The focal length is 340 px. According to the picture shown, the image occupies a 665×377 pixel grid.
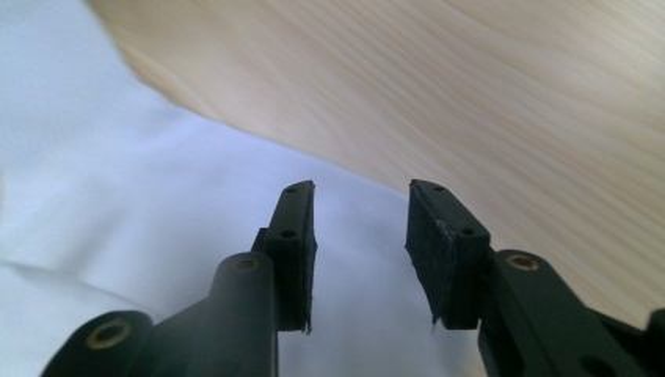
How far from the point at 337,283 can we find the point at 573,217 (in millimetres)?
106

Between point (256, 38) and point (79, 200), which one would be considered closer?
point (79, 200)

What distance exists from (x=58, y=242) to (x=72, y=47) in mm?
96

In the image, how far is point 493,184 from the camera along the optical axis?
0.151 m

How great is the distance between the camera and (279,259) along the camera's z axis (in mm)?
74

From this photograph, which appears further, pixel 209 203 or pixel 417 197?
pixel 209 203

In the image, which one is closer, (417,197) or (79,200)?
(417,197)

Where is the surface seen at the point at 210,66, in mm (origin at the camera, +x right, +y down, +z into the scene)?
(-59, -59, 165)

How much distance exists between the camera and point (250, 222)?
0.147m

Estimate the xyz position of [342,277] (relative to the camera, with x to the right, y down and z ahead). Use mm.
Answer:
(4, 37, 142)

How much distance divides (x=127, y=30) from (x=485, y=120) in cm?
18.1

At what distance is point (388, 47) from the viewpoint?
0.551 feet

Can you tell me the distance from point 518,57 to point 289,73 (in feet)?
0.370

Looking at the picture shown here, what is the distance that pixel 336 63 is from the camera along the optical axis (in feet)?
0.544

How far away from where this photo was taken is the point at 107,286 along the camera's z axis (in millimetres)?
140

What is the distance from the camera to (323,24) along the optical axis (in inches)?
6.75

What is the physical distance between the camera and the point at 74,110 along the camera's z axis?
15.9 cm
